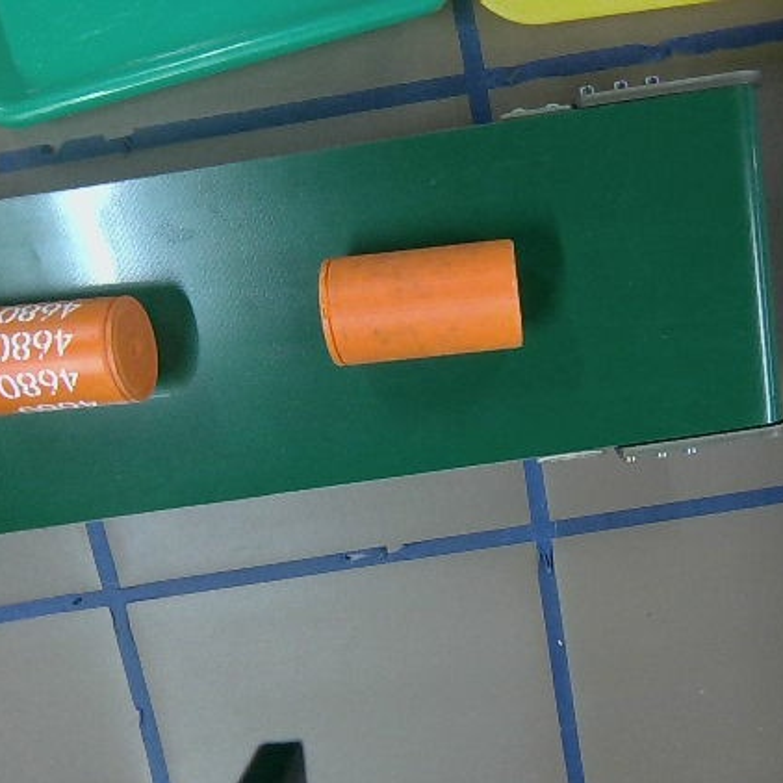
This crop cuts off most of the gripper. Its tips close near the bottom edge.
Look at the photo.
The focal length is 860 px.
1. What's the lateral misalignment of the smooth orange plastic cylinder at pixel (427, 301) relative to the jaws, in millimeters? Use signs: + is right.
-42
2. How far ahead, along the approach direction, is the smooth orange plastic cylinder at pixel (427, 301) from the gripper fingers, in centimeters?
20.5
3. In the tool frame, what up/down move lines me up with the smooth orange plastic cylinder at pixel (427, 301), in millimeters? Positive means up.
95
